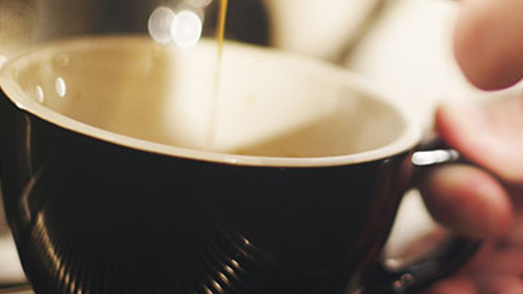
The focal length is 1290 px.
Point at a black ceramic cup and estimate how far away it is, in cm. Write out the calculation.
Position in the image: (203, 199)
Edges: (2, 167), (473, 247)
Span in the image = √((473 − 2)² + (247 − 167)²) = 478 px
True span ≈ 11.1 cm
Distance = focal length × true span ÷ span in the image = 1290 × 11.1 ÷ 478 = 30.0 cm
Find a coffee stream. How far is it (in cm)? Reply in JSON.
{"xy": [223, 2], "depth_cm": 34.8}
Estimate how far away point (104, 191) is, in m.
0.28
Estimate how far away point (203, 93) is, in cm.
37.5
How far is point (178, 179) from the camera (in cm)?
28.2
